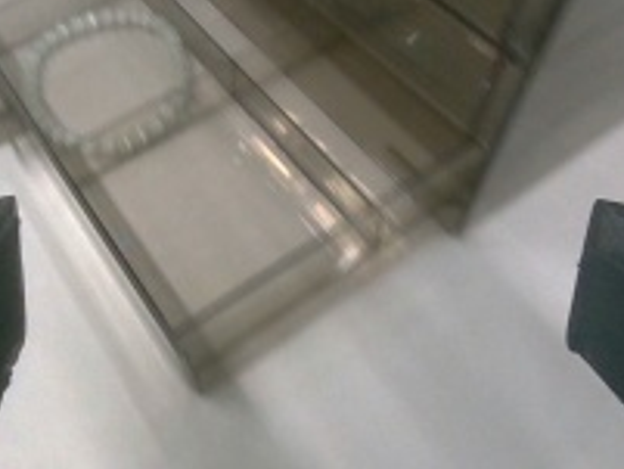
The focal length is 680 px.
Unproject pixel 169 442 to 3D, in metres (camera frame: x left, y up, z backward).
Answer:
(0.036, -0.053, -0.170)

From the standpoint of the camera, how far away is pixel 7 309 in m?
0.08

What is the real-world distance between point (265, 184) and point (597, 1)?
0.10 metres

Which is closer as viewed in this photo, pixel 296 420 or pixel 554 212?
pixel 296 420

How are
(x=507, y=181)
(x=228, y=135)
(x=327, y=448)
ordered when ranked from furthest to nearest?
(x=228, y=135), (x=507, y=181), (x=327, y=448)

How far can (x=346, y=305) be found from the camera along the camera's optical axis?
192 mm

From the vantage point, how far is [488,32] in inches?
6.02

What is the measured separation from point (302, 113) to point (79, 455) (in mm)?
126

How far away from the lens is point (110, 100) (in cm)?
22.6

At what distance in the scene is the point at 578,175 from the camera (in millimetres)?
221

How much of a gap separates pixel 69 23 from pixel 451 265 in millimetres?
164

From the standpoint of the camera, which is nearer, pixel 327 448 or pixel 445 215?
pixel 327 448

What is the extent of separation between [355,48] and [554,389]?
106 millimetres

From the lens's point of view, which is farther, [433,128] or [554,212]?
[554,212]

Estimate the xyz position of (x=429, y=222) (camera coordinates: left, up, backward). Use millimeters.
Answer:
(-34, 4, -207)

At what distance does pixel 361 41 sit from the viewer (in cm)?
19.2

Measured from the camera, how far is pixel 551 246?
207 mm

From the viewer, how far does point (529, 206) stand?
0.21m

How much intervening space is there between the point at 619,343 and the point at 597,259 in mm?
11

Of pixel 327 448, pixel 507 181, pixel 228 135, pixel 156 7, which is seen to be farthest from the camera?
pixel 156 7

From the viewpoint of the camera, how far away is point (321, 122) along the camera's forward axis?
0.23 metres

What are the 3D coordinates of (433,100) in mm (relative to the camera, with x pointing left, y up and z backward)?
(-31, 35, -180)
